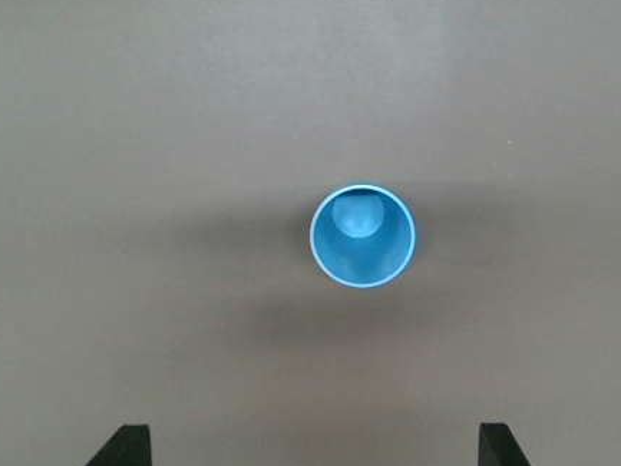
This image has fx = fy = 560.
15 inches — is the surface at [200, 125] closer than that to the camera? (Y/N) N
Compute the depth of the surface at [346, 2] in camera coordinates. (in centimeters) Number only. 46.9
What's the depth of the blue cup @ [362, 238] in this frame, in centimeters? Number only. 51.8
